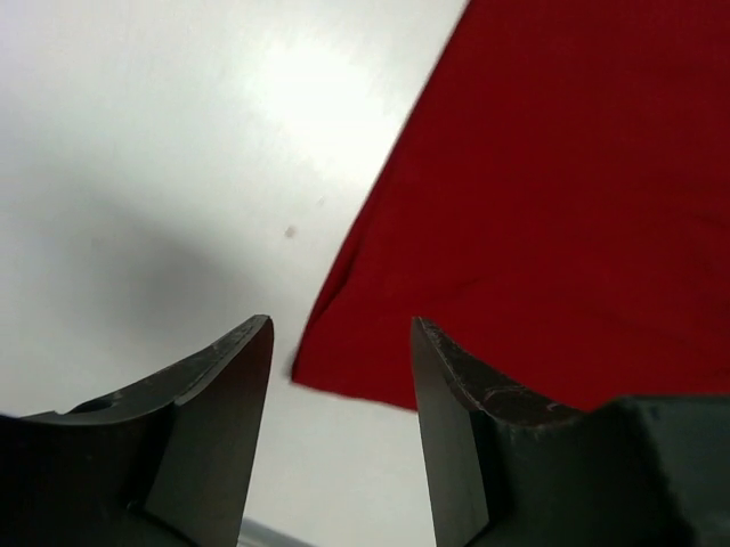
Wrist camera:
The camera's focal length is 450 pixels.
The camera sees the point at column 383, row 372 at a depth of 34.8 centimetres.
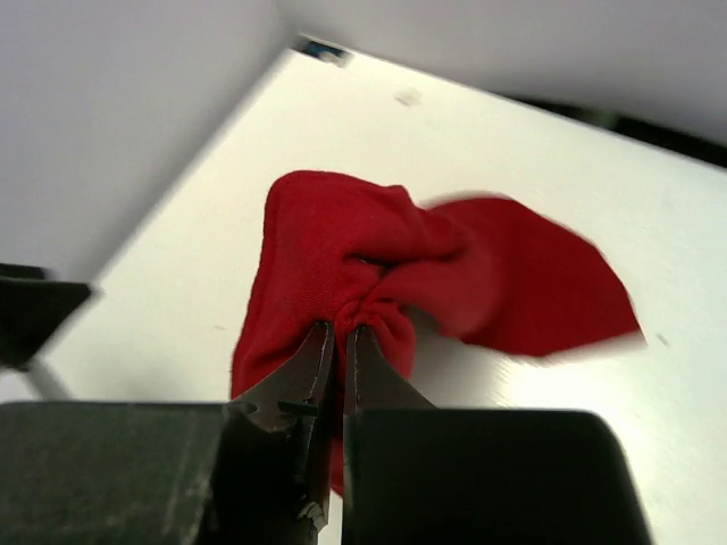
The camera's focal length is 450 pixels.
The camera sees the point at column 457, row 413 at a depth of 3.3 centimetres.
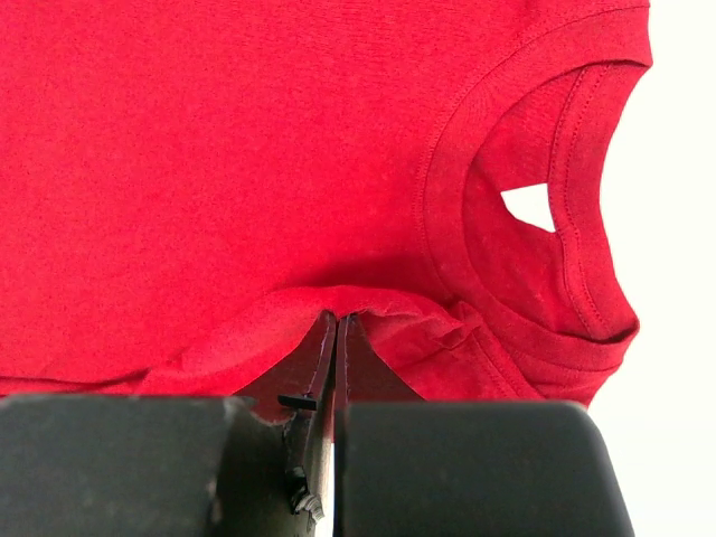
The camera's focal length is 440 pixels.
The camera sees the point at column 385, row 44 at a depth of 20.6 centimetres.
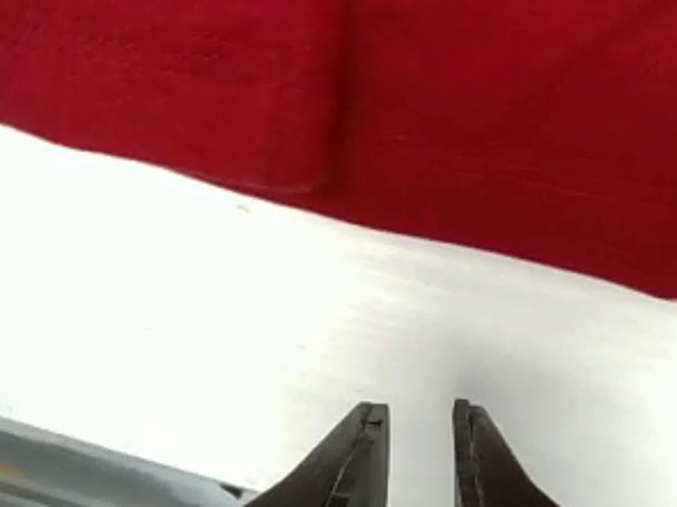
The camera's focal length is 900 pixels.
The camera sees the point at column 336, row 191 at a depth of 18.3 centimetres.
